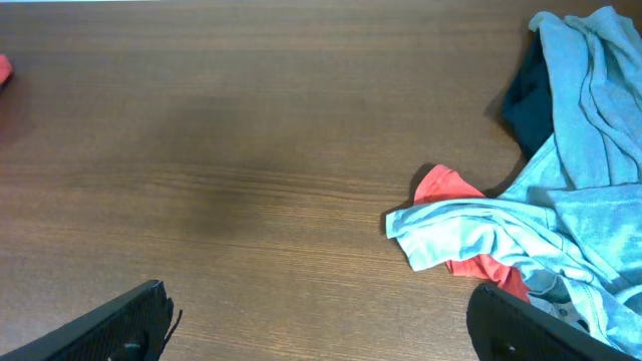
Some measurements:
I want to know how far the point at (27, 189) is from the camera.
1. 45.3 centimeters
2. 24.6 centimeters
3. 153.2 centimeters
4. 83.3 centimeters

1.

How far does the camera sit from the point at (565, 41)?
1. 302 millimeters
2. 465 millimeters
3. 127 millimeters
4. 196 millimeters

2.

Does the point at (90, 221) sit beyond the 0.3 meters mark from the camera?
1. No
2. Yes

2.

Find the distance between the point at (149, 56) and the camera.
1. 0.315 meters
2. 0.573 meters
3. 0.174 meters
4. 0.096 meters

2.

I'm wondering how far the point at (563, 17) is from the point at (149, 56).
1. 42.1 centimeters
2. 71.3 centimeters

2.

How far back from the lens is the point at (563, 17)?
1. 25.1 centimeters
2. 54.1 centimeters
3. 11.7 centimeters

2.

